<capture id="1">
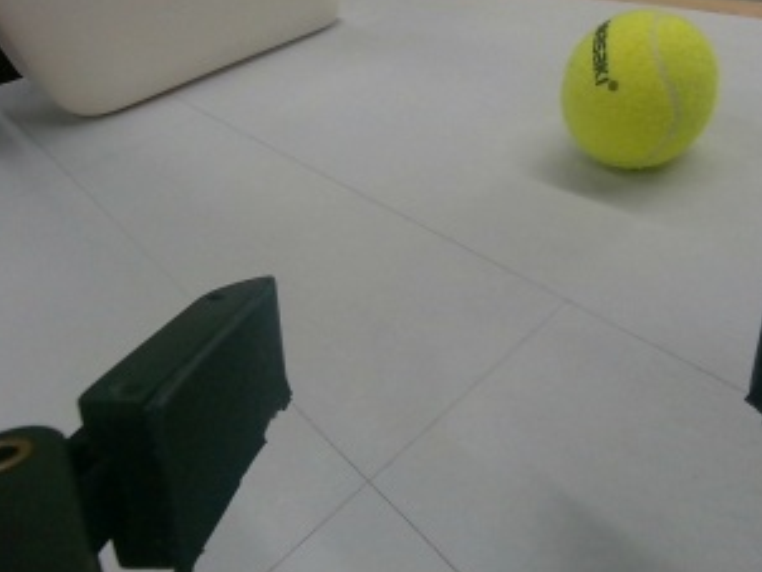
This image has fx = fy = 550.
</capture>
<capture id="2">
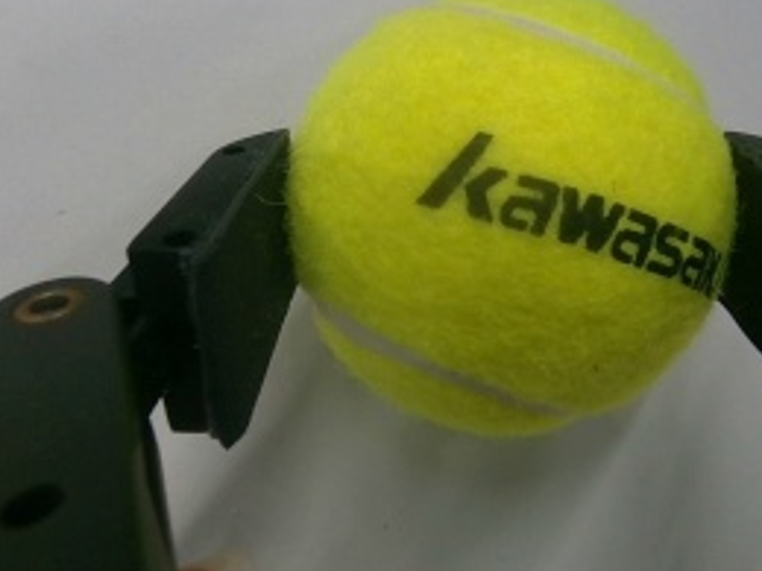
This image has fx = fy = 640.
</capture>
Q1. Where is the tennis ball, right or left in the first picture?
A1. right

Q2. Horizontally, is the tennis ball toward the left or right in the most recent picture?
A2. right

